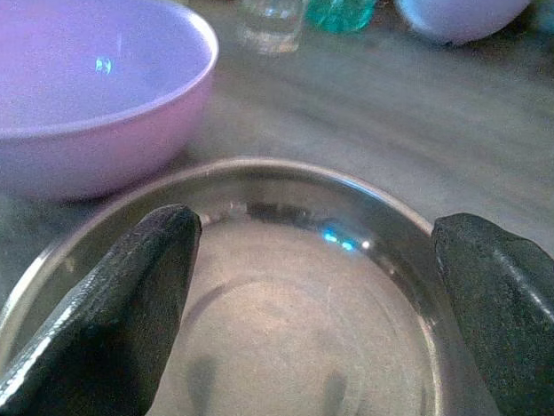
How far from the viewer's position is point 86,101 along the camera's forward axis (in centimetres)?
20.7

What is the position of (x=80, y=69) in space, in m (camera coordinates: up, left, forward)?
(0.081, 0.115, 0.207)

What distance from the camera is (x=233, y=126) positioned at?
0.232m

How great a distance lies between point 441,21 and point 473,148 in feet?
0.557

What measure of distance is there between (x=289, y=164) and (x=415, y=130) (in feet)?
0.448

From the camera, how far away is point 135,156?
142mm

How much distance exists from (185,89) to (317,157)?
0.102 meters

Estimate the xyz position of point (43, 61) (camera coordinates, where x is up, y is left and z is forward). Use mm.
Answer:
(84, 133, 202)

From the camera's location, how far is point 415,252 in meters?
0.154

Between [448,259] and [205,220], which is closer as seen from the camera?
[448,259]

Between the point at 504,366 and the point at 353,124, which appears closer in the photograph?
the point at 504,366

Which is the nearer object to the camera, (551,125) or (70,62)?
(70,62)

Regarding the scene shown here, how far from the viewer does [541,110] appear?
298mm

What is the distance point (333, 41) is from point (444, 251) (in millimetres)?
310

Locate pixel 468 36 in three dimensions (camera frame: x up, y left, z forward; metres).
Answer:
(0.171, -0.191, 0.351)

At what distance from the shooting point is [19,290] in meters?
0.117

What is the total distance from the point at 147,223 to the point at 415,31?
40.7 centimetres

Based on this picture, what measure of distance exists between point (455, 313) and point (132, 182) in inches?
5.46

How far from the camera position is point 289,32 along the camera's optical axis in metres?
0.304

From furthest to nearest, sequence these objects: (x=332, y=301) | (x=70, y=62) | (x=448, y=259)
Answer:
(x=70, y=62) > (x=332, y=301) > (x=448, y=259)

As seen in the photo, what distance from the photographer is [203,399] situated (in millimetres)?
120

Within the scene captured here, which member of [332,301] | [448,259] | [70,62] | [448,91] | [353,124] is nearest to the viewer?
[448,259]

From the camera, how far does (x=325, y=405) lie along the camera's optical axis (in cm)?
12.6
